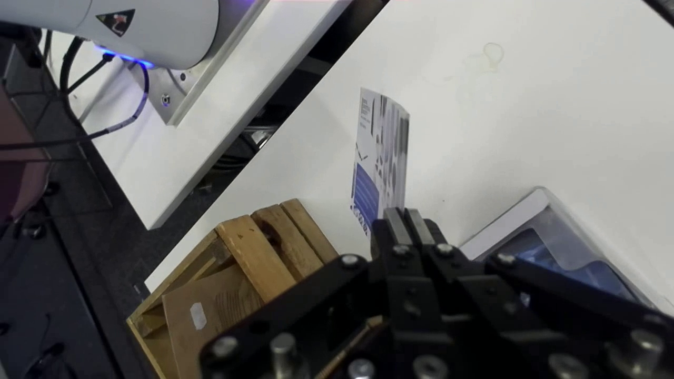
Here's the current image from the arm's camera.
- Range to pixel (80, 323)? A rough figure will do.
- about 2.3 meters
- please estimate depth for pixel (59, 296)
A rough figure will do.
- about 2.3 meters
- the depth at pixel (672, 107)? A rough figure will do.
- about 0.3 meters
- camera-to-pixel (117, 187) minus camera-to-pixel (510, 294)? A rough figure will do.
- about 1.8 meters
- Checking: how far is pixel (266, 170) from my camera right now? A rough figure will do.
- about 0.5 meters
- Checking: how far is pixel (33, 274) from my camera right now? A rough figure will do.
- about 2.5 meters
